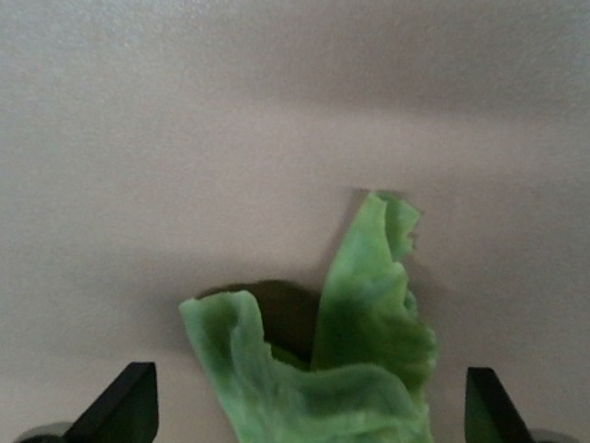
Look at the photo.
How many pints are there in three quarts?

Six pints

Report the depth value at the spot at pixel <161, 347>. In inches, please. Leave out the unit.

6.8

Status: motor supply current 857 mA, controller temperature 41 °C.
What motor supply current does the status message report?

857 mA

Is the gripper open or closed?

It's open

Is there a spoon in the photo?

No, there is no spoon in view.

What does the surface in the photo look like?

It is a plain, pale greyish-beige surface.

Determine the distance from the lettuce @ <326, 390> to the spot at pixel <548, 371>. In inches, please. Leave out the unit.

2.9

